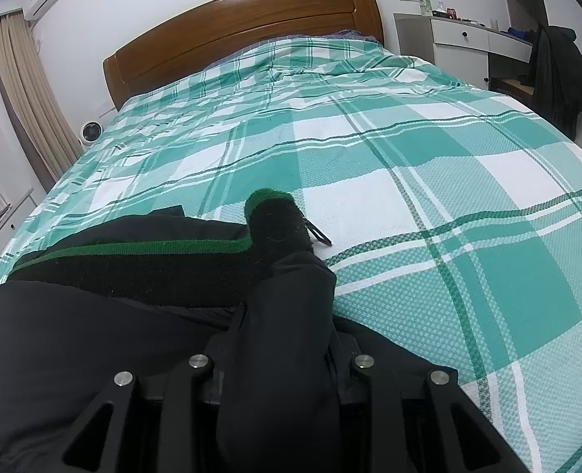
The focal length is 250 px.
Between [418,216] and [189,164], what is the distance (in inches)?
11.56

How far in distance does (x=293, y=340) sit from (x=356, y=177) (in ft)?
0.517

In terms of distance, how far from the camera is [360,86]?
0.486 metres

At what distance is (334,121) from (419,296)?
0.276m

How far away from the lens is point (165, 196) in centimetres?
26.5

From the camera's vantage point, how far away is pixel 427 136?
236 mm

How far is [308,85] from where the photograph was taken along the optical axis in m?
0.601

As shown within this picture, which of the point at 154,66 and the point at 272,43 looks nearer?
the point at 272,43

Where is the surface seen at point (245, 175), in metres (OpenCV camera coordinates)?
(-0.045, -0.061, 0.246)

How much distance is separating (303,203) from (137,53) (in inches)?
70.26

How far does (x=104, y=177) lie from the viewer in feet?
1.432

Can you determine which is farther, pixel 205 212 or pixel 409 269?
pixel 205 212

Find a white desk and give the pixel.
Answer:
(468, 39)

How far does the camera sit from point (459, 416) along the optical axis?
4.8 cm

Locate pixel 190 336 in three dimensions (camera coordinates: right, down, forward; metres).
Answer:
(-0.054, 0.053, 0.121)

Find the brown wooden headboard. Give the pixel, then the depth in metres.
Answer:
(245, 31), 1.084 metres

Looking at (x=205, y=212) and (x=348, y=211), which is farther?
(x=205, y=212)

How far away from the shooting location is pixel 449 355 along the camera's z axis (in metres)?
0.090

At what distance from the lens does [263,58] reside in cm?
94.0
